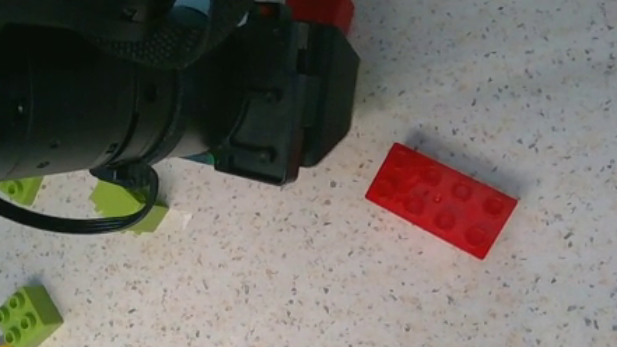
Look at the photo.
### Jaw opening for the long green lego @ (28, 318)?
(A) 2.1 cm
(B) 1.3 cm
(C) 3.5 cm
(C)

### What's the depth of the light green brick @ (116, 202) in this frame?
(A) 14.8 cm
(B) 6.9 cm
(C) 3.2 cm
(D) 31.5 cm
(D)

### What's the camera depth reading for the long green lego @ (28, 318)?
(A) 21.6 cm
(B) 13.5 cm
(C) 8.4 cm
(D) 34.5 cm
(D)

